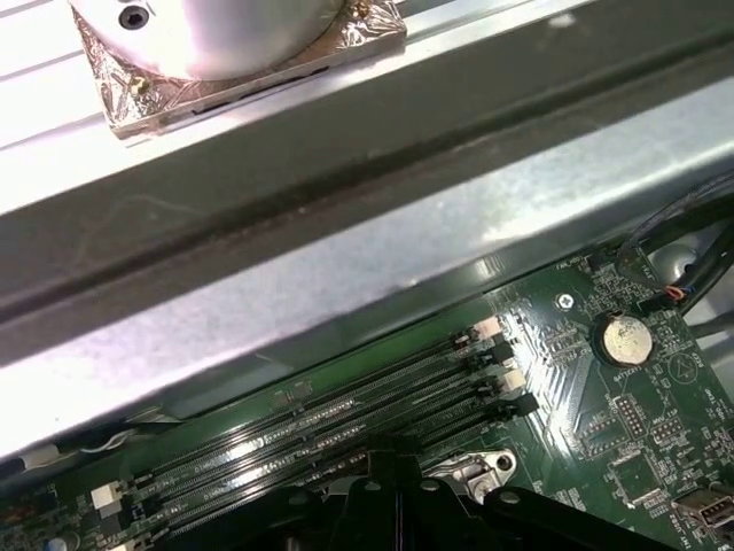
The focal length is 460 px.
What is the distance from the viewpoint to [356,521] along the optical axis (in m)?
0.093

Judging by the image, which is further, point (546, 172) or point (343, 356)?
point (343, 356)

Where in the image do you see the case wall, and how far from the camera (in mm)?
(344,263), 38 mm

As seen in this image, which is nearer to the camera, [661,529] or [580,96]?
[580,96]

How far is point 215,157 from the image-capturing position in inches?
1.50

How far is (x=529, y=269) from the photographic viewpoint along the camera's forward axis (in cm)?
18.9

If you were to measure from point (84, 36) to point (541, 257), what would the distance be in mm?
253

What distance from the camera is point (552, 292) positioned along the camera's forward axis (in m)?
0.194

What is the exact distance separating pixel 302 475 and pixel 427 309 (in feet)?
0.265

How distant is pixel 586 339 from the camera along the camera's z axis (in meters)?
0.190

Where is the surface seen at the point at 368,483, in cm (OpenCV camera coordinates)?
(0.0, 5.1, 11.4)

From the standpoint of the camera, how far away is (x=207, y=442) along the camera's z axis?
17.7 centimetres

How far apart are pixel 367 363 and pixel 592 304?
0.100 metres

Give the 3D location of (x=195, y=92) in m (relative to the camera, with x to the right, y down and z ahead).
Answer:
(-0.087, -0.095, 0.227)

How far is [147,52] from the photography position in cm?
21.8

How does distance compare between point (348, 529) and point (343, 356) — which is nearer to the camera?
point (348, 529)

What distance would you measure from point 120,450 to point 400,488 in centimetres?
12.5

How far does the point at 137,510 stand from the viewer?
16.1 cm
